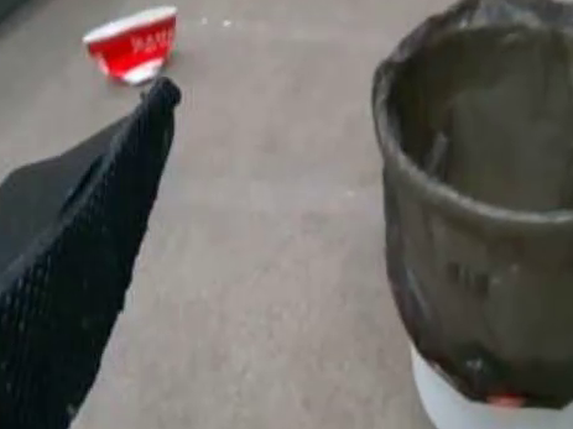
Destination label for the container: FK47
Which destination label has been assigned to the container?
The label is FK47.
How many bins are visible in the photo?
There is one bin visible in the photo.
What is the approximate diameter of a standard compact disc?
A standard compact disc is approximately 12 centimetres in diameter.
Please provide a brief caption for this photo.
Red and white bowl near a lined bin
I'd like the distance from the camera to the trash can at x=524, y=224. Answer in a sentence.
It's 38.9 centimeters away.
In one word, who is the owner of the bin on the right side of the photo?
Unknown
